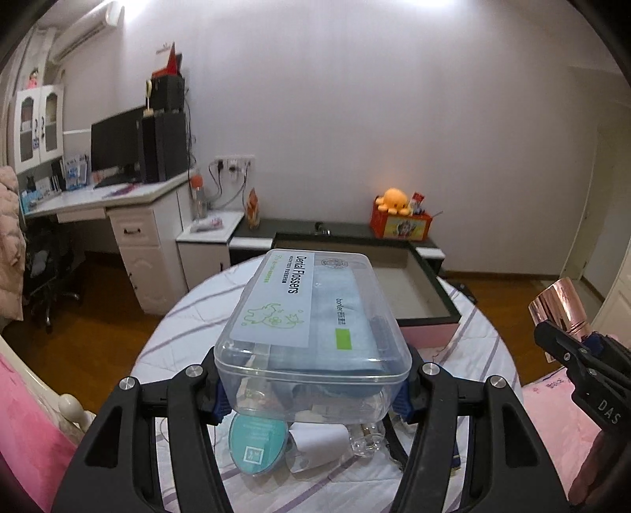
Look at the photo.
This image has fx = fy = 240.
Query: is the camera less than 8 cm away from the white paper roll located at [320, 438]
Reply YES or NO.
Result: NO
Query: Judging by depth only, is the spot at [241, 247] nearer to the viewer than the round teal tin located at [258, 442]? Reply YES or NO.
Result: NO
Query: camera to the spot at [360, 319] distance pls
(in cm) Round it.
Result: 9 cm
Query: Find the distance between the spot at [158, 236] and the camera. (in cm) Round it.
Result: 97 cm
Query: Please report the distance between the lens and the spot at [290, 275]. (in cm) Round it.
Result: 11 cm
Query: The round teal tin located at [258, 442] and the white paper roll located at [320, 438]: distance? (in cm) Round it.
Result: 6 cm
